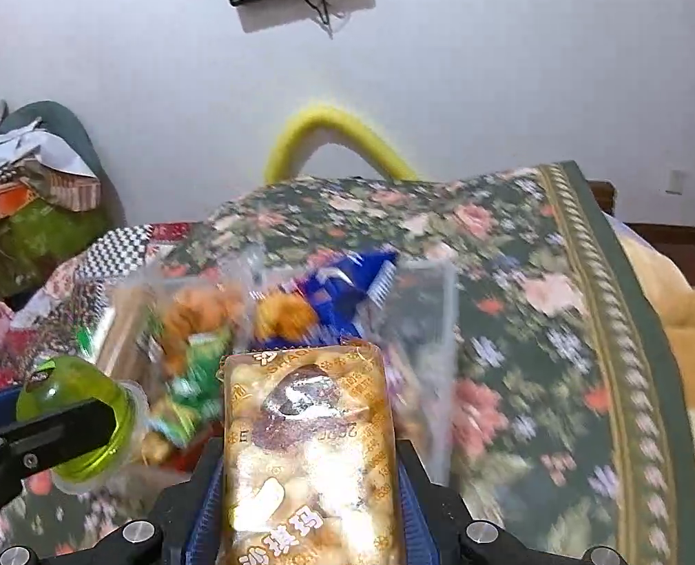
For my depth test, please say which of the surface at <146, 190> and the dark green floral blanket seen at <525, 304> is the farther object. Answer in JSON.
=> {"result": "surface at <146, 190>"}
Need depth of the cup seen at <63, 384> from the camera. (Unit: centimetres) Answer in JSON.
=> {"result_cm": 12.8}
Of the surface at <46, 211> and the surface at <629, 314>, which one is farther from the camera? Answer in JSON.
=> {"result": "surface at <46, 211>"}
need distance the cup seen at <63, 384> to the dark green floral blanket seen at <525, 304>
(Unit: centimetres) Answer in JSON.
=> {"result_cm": 31.8}
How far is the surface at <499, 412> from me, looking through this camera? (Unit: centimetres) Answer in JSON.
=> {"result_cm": 24.6}
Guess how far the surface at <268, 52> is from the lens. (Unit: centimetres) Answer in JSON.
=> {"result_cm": 121.4}
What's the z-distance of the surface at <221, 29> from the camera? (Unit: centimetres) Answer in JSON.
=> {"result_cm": 117.6}
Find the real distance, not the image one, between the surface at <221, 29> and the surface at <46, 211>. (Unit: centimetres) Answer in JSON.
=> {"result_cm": 89.2}
